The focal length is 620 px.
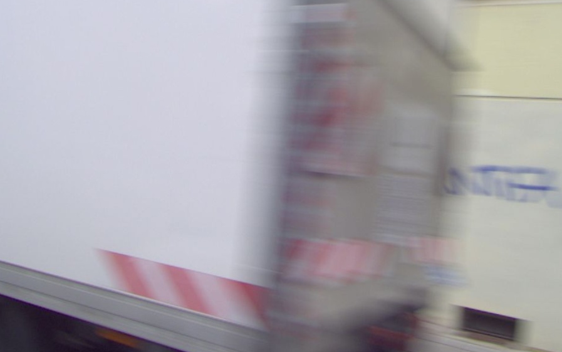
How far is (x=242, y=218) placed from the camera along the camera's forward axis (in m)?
2.25

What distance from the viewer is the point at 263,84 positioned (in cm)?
226

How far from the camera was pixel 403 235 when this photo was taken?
9.75 feet

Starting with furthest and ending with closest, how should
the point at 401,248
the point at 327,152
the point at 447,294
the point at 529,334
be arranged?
the point at 529,334, the point at 447,294, the point at 401,248, the point at 327,152

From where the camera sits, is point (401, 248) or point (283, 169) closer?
point (283, 169)

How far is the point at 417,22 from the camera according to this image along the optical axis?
2873 mm

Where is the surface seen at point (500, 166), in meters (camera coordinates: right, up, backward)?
(2.39, 0.10, -6.83)

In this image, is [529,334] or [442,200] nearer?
[442,200]

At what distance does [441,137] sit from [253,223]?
151cm

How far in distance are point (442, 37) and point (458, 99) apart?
14.0 inches

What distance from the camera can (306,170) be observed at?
83.1 inches

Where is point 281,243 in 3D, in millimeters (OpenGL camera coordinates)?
(3, -227, -2147)

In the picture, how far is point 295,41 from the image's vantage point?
2.19m

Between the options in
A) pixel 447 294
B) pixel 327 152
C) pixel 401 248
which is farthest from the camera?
pixel 447 294

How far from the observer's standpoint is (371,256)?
266 centimetres

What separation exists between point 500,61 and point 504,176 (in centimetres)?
122

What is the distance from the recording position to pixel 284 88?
7.16ft

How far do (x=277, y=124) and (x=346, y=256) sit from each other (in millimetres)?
595

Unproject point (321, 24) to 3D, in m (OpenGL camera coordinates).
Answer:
(0.14, 0.52, -2.21)

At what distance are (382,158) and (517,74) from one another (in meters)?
5.03

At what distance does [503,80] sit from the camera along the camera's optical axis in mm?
6896

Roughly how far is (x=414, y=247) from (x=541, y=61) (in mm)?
4365

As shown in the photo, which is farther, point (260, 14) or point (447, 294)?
point (447, 294)
